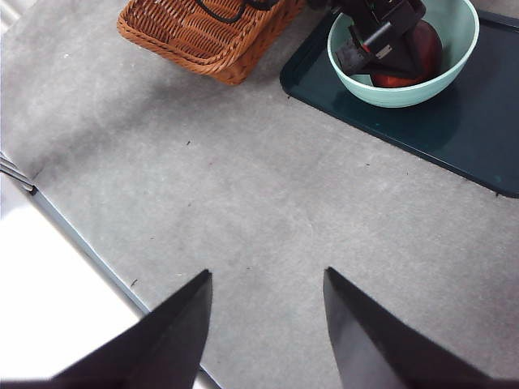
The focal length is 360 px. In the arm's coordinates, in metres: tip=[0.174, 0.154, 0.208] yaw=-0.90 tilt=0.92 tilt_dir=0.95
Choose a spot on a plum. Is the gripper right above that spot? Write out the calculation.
Plum: at (421, 49)
Going straight down, the gripper lands at: (349, 345)
Offset right in the image ≈ 0.087 m
Offset up in the image ≈ 0.213 m
Image right, in the arm's axes = (cos(yaw), sin(yaw)) = (cos(-0.90), sin(-0.90)) = (0.622, -0.783)
Image up, in the arm's axes = (-sin(yaw), cos(yaw)) = (0.783, 0.622)
Move = offset right × image right + offset up × image up = 0.087 × (0.622, -0.783) + 0.213 × (0.783, 0.622) = (0.221, 0.064) m
Goal = tip + move = (0.174, 0.154) + (0.221, 0.064) = (0.395, 0.218) m
Length of the move = √(0.221² + 0.064²) = 0.230 m
Lined up (within 0.02 m)? 0.230 ≥ 0.02, so no
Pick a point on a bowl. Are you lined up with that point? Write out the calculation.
Bowl: at (405, 88)
Going straight down, the gripper lands at: (349, 345)
Offset right in the image ≈ 0.070 m
Offset up in the image ≈ 0.175 m
Image right, in the arm's axes = (cos(yaw), sin(yaw)) = (cos(-0.90), sin(-0.90)) = (0.622, -0.783)
Image up, in the arm's axes = (-sin(yaw), cos(yaw)) = (0.783, 0.622)
Move = offset right × image right + offset up × image up = 0.070 × (0.622, -0.783) + 0.175 × (0.783, 0.622) = (0.181, 0.054) m
Goal = tip + move = (0.174, 0.154) + (0.181, 0.054) = (0.355, 0.208) m
Length of the move = √(0.181² + 0.054²) = 0.189 m
Lined up (within 0.02 m)? 0.189 ≥ 0.02, so no
